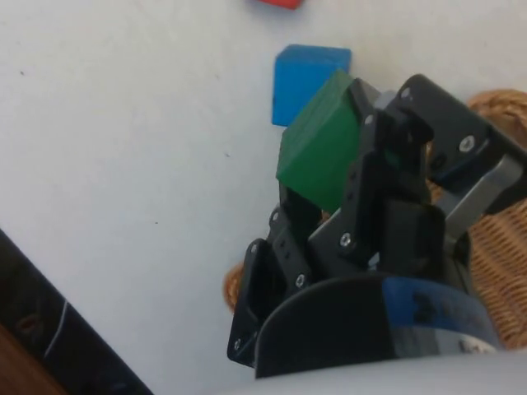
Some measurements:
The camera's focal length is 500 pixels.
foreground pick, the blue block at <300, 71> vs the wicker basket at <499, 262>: the blue block
